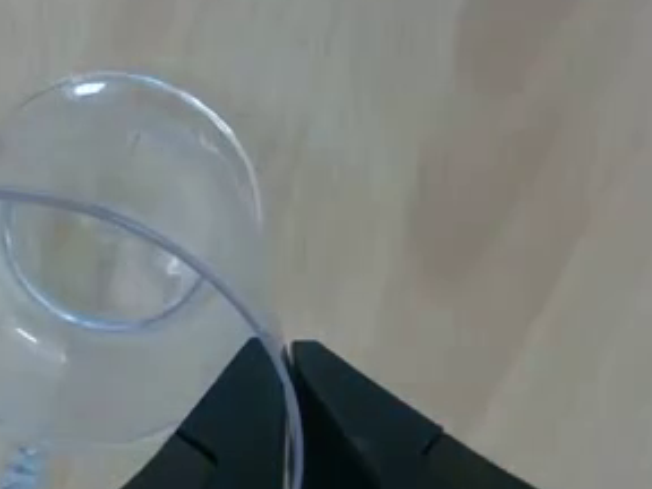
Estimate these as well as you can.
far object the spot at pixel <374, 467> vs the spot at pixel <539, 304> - The spot at pixel <539, 304>
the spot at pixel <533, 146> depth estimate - 18.1cm
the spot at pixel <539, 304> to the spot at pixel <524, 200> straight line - 2.6cm
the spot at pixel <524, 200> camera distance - 18.3cm
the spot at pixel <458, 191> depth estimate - 18.2cm
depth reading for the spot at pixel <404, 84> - 17.7cm
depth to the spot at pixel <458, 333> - 18.7cm
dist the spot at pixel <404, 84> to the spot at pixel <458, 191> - 2.8cm
